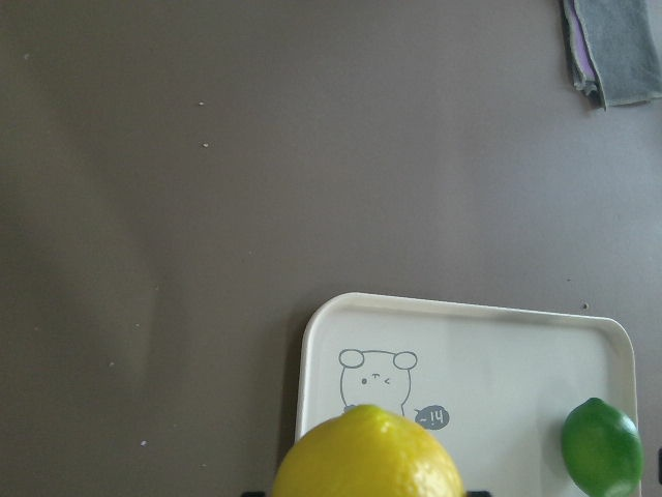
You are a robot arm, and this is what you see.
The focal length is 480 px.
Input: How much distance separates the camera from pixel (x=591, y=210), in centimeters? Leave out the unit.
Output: 43.9
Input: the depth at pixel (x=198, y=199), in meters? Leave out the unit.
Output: 0.286
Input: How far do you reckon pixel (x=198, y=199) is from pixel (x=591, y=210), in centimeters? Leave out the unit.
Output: 35.2
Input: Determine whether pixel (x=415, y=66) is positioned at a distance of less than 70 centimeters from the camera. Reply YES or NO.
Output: YES
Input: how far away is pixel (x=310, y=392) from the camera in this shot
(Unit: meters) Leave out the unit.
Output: 0.295
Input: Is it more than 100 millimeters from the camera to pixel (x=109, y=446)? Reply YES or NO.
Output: YES
